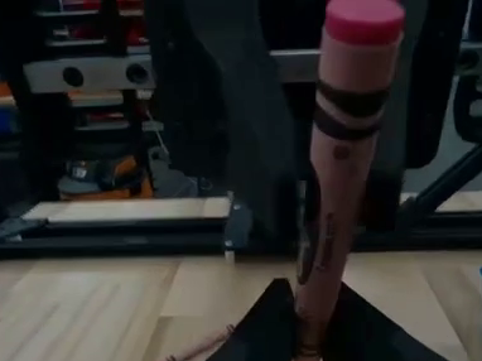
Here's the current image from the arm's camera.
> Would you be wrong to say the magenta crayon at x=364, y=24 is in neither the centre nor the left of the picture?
no
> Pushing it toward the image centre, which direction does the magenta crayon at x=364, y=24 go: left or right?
left
